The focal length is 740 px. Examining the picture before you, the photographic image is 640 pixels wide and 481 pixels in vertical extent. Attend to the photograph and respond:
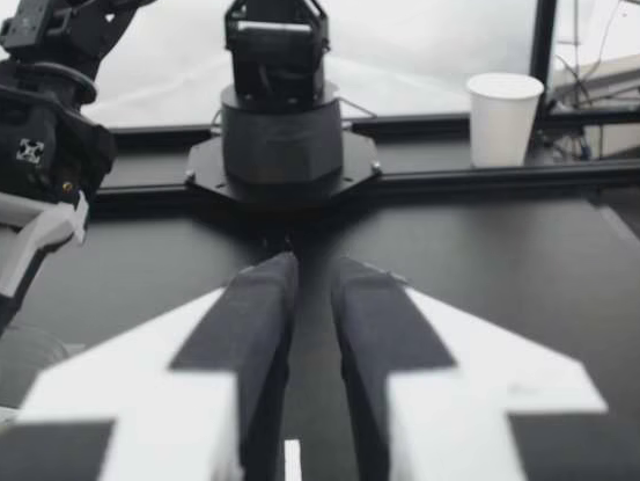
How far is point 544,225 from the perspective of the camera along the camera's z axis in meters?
0.661

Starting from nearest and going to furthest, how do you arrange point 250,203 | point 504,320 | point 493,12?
point 504,320 → point 250,203 → point 493,12

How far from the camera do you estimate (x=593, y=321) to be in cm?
53.6

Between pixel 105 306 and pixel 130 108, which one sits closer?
pixel 105 306

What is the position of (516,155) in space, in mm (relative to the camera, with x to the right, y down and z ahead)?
(201, -87, 753)

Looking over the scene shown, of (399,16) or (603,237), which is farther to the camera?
(399,16)

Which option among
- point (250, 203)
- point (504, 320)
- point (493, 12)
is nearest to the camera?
point (504, 320)

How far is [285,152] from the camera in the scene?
2.231 feet

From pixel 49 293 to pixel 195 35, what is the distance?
0.489 meters

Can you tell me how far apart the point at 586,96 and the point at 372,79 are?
0.295 meters

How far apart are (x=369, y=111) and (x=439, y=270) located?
0.389 metres

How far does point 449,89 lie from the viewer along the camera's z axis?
38.13 inches

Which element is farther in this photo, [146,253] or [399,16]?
[399,16]

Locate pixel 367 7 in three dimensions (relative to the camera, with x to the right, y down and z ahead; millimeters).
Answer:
(60, -296, 935)

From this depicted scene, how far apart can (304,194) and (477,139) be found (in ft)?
0.663

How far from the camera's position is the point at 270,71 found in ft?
2.205

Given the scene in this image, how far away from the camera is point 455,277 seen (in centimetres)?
59.1

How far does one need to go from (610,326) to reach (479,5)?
1.688 feet

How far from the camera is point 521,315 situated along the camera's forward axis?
54.5cm

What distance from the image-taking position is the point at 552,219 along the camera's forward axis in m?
0.670

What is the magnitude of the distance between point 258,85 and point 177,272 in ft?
0.644

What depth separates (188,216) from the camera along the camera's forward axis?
2.279 feet

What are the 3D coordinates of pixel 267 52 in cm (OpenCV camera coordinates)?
(-4.6, -16.5, 64.8)
